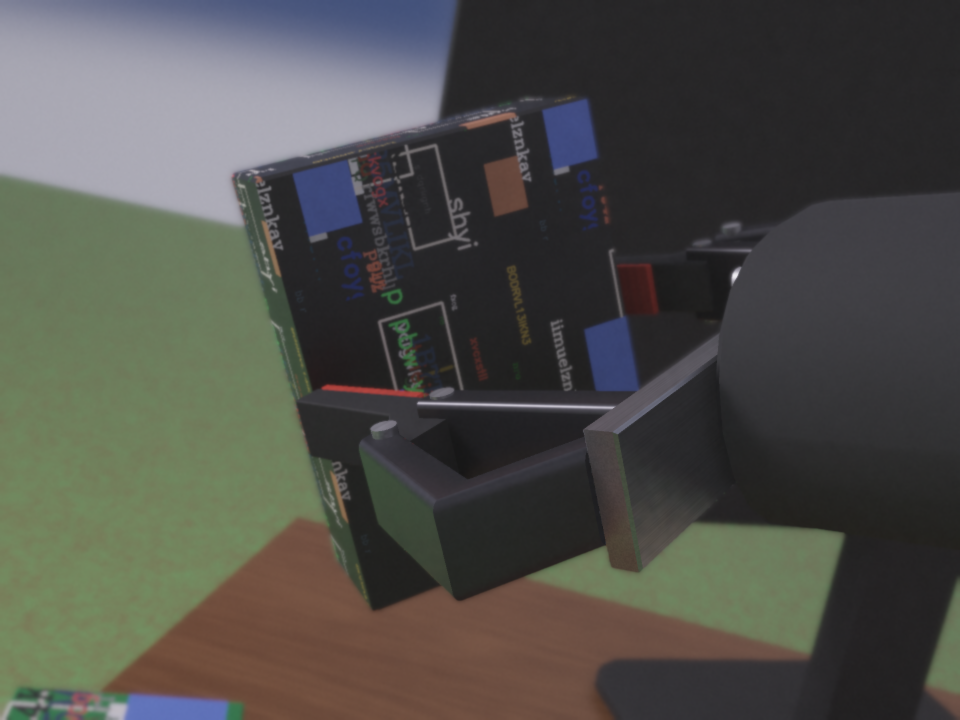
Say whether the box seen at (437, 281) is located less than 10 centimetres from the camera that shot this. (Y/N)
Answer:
N.
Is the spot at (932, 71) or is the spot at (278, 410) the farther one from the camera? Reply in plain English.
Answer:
It would be the spot at (278, 410).
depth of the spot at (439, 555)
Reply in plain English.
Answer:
Around 15.6 centimetres.
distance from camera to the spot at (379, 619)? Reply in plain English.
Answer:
It's 66.6 centimetres away.
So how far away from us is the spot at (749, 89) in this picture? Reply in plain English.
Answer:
The depth is 47.2 centimetres.
